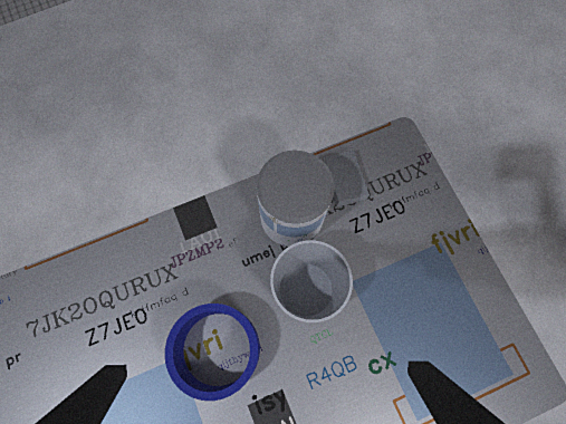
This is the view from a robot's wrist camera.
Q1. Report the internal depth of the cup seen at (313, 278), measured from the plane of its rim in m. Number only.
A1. 0.079

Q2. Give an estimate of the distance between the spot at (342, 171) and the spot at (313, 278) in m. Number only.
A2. 0.131

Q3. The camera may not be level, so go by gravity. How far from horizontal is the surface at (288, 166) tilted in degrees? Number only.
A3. 0

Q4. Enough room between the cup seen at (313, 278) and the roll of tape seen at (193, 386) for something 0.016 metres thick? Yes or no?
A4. Yes.

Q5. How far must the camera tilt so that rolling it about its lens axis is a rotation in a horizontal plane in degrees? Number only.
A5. 17

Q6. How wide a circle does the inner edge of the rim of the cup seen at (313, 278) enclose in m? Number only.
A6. 0.073

